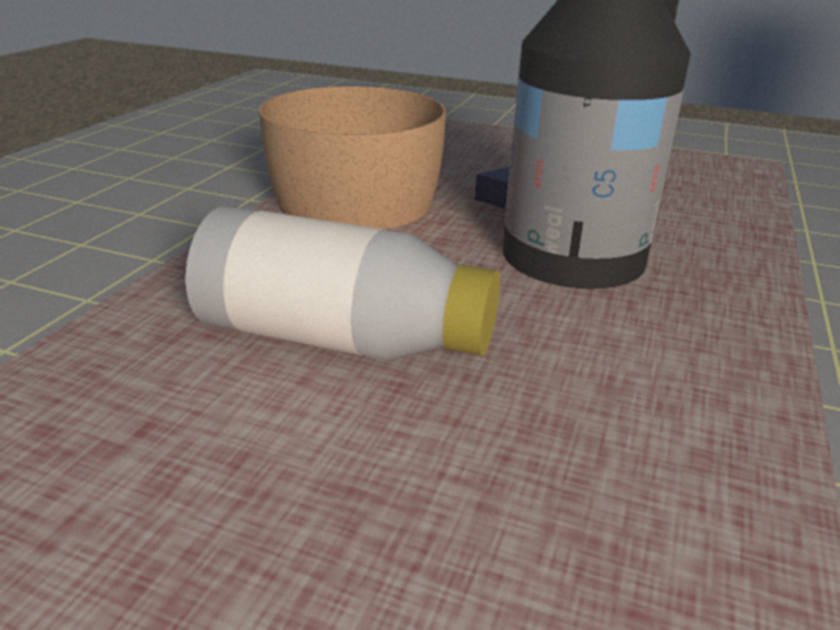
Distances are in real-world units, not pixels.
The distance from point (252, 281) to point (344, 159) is 4 inches.
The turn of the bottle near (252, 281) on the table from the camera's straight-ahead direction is 74 degrees.
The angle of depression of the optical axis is 31 degrees.
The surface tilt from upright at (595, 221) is 0 degrees.
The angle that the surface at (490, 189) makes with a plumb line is 0 degrees.
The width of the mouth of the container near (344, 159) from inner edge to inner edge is 4 inches.
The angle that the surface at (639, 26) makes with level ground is 52 degrees.
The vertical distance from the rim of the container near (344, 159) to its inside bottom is 2 inches.
